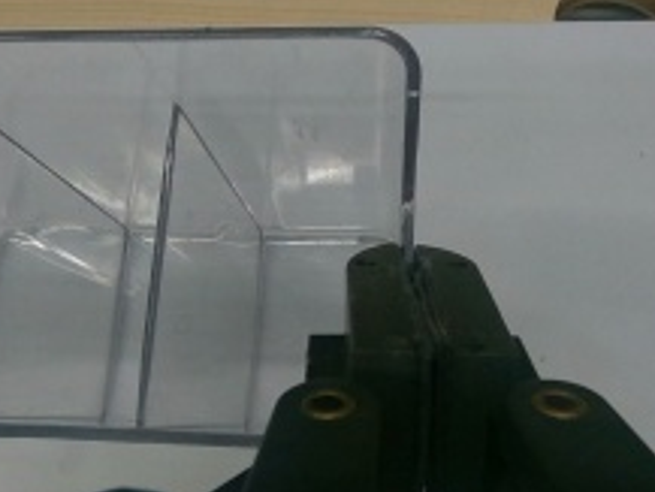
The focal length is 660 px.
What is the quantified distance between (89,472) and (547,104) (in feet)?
0.573

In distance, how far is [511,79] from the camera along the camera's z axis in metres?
0.207

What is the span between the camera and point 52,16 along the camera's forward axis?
0.861 feet

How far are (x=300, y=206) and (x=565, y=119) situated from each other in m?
0.086

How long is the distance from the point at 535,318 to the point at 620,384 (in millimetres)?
28

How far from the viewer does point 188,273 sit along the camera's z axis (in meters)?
0.200

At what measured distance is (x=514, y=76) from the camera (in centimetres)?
20.7

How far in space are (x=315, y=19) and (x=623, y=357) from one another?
16.0 centimetres

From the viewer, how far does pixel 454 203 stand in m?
0.197

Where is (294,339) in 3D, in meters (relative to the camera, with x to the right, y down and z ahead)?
(-0.009, 0.027, 0.189)

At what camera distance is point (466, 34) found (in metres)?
0.214

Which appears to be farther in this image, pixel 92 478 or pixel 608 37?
pixel 608 37

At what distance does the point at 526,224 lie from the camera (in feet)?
0.629

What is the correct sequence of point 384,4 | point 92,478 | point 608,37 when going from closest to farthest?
1. point 92,478
2. point 608,37
3. point 384,4

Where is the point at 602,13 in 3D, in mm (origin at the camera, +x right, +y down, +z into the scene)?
(101, -86, 240)

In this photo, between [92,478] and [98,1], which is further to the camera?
[98,1]

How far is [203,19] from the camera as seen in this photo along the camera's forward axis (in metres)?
0.254

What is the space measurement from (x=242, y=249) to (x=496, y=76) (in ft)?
0.317

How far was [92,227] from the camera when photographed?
209mm

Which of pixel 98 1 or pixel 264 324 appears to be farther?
pixel 98 1

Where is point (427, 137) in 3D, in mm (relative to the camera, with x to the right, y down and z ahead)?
(31, -34, 205)

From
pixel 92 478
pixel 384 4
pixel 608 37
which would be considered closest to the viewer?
pixel 92 478

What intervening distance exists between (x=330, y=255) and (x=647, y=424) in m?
0.099
